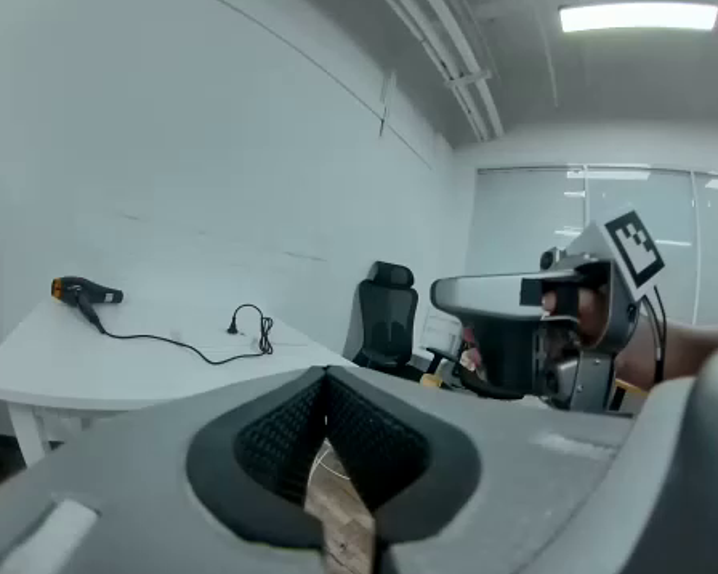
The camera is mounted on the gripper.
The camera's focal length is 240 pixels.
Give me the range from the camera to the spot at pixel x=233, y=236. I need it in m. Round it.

0.95

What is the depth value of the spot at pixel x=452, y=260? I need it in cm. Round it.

261

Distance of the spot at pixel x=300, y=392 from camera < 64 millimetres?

nope

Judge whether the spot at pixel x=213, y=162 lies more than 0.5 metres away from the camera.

yep

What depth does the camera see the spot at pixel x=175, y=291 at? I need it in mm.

814

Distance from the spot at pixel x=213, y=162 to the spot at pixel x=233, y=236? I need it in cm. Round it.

33

